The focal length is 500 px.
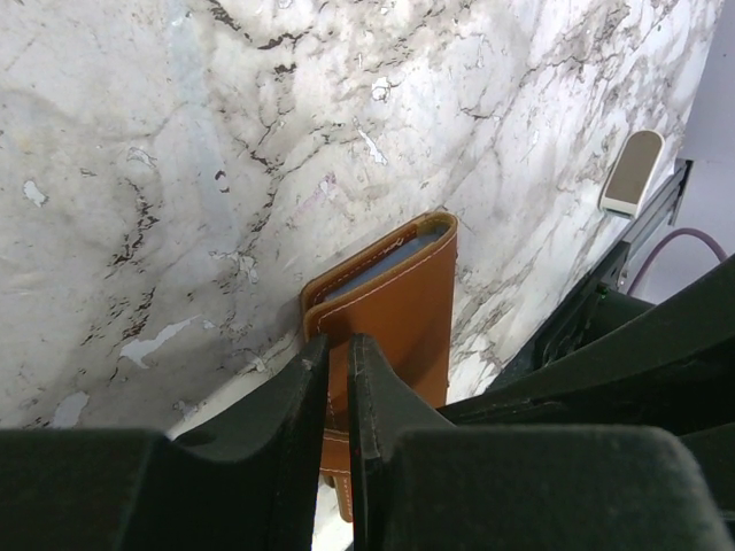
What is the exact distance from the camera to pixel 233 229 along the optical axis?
127mm

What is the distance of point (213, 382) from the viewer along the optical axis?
140 mm

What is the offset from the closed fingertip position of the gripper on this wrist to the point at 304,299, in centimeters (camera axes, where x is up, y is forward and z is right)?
(1.3, 0.5, -1.1)

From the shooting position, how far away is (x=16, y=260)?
3.58 inches

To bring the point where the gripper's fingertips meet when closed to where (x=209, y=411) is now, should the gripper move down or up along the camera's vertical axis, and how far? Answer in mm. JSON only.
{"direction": "down", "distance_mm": 19}

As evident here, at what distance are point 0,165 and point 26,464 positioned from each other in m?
0.07

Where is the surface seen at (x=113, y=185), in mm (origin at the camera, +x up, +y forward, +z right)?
(18, 100, -52)

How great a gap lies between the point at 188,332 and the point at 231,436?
6.1 centimetres

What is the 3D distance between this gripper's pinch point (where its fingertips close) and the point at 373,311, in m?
0.02

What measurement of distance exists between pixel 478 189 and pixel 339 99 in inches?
4.06

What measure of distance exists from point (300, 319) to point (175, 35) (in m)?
0.09

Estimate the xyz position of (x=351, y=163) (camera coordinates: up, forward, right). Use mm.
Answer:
(34, 153, -5)

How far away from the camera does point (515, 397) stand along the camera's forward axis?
0.491 ft

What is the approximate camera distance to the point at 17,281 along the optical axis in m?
0.09

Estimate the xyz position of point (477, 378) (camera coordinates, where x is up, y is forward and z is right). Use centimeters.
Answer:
(-6.4, 31.1, 6.8)

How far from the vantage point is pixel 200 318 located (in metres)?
0.13

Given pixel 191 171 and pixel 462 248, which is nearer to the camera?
pixel 191 171

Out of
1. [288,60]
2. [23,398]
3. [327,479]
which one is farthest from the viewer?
[327,479]

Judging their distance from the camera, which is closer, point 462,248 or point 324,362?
point 324,362

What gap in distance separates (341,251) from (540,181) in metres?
0.16

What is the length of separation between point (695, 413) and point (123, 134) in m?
0.15

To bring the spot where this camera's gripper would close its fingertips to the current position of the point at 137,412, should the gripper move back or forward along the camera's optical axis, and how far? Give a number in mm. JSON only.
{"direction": "back", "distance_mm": 25}

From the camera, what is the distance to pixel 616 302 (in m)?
0.43

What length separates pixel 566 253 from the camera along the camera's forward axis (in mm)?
367

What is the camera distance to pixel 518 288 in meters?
0.31

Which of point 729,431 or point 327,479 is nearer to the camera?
point 729,431

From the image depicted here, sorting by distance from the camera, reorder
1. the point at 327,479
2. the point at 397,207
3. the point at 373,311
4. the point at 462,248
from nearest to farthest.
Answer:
the point at 373,311 < the point at 397,207 < the point at 327,479 < the point at 462,248
